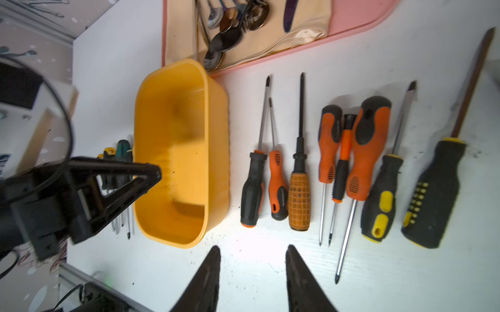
How far does the hand have to reach forward to get level with the black-and-yellow screwdriver at pixel (379, 208), in centimetres? Digits only. 7.2
In the photo, does the black-and-yellow screwdriver at pixel (379, 208) appear to the left of the hand? (Y/N) N
